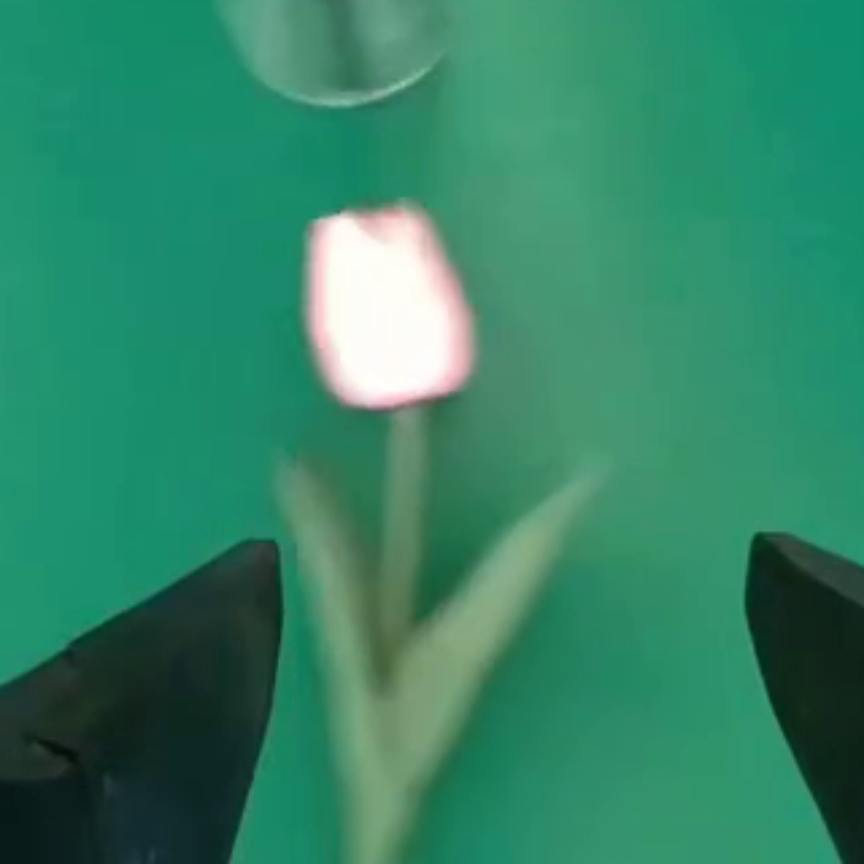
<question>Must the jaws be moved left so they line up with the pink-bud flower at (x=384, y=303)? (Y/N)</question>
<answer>Y</answer>
